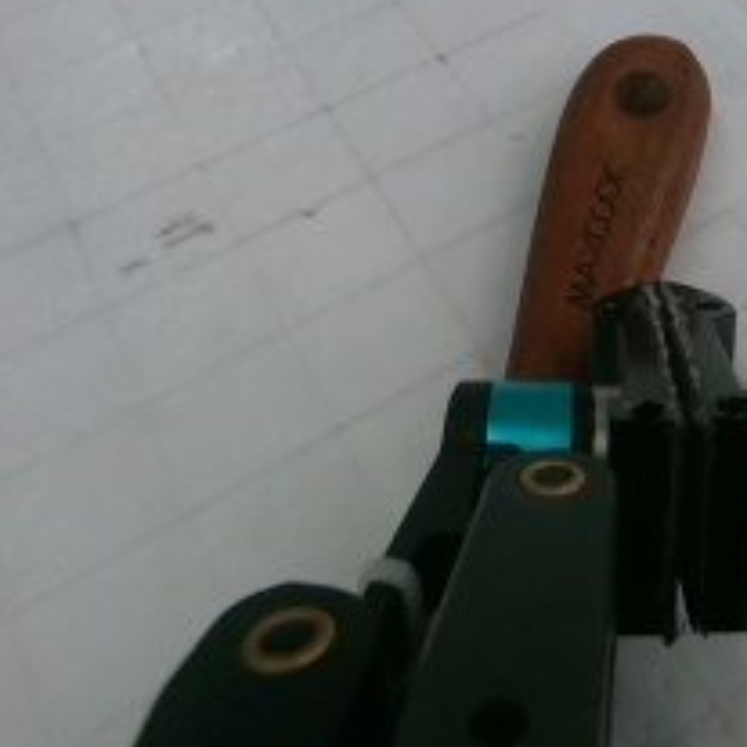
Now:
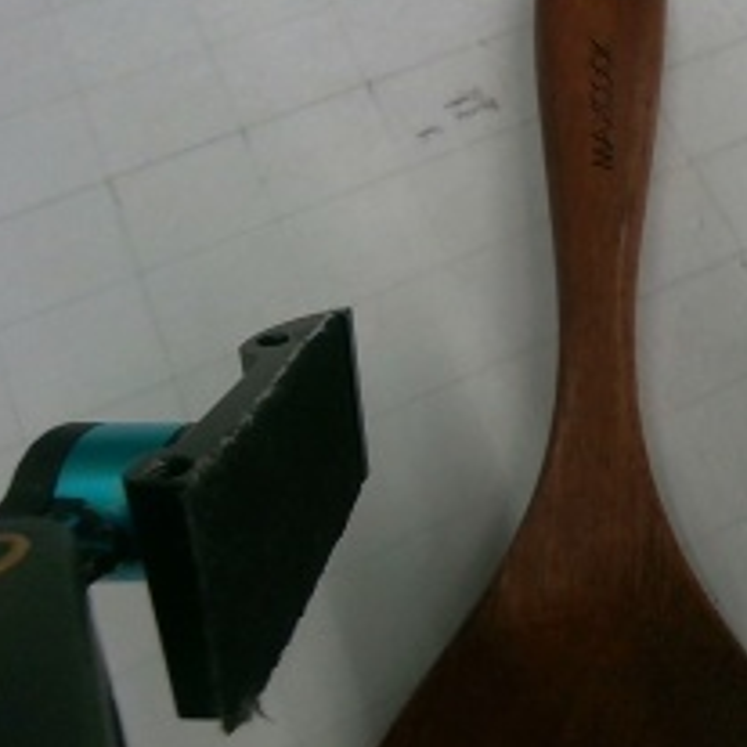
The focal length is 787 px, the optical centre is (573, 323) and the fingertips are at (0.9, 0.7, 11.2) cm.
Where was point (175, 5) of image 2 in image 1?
out of view
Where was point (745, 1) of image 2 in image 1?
[486, 88]
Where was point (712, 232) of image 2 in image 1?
[445, 332]
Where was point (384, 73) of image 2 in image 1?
[91, 212]
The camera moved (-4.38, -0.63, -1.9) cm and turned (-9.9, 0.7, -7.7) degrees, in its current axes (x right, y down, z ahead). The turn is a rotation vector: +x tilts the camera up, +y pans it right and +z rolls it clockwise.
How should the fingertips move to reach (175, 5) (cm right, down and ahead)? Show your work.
In image 1: out of view, so can't triangulate
Depth ≈ 14.7 cm
Right of the camera = (x - centre x) × depth / focal length = (175 - 573) × 14.7 / 787 = -7.4 cm
Down from the camera = (y - centre y) × depth / focal length = (5 - 323) × 14.7 / 787 = -5.9 cm
From the fingertips = (right, down, depth) - fingertips = (-7.4, -5.9, 14.7) - (0.9, 0.7, 11.2) = (-8.3, -6.6, 3.5) cm
Between the fingers? no
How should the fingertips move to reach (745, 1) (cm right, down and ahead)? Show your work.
In image 1: (486, 88)
Lens distortion: small
With the camera's turn undone = (486, 88) rotated by (9.9, -0.7, 7.7) degrees = (514, -81)
Shift in x = 514 - 745 = -231 px
Pixels from centre = 514 - 573 = -59 px
Depth = (focal length × move right - pixels from centre × move ahead) / shift = (787 × (-4.38) - (-59) × (-1.9)) / (-231) = (-3447.06 - 112.1) / (-231) = -3559.16 / (-231) = 15.4 cm
Right of the camera = (x - centre x) × depth / focal length = (745 - 573) × 15.4 / 787 = 3.4 cm
Down from the camera = (y - centre y) × depth / focal length = (1 - 323) × 15.4 / 787 = -6.3 cm
From the fingertips = (right, down, depth) - fingertips = (3.4, -6.3, 15.4) - (0.9, 0.7, 11.2) = (2.5, -7.0, 4.2) cm
Between the fingers? no
